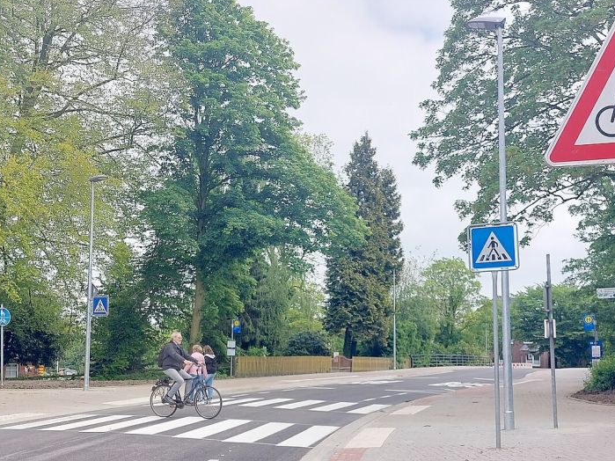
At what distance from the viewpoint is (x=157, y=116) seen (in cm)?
3402

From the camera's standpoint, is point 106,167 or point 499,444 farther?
point 106,167

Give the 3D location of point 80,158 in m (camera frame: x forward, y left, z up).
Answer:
(29.81, 8.90, 2.81)

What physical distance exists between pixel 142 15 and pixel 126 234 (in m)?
9.99

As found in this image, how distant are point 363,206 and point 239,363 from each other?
28.5m

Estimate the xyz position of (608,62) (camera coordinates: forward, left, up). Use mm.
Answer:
(3719, -1480, 824)

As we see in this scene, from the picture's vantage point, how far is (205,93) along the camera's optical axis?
3696 cm

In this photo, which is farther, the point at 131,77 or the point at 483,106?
the point at 131,77

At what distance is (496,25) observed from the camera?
49.1 feet

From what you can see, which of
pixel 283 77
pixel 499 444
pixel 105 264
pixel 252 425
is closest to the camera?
pixel 499 444

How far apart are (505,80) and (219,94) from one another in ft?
56.2

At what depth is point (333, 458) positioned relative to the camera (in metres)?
11.0

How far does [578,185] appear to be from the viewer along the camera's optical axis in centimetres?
2211

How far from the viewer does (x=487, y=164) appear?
71.3 feet

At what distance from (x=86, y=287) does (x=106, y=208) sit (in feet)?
11.6

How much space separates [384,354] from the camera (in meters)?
66.6

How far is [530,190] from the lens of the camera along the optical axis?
21746mm

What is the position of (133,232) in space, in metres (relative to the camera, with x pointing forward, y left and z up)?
(36.15, 8.28, -0.10)

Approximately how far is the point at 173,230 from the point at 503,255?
2488cm

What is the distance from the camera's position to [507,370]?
14.7 meters

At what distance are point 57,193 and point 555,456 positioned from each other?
23.9m

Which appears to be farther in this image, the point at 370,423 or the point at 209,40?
the point at 209,40

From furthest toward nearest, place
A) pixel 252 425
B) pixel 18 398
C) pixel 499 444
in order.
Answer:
pixel 18 398
pixel 252 425
pixel 499 444
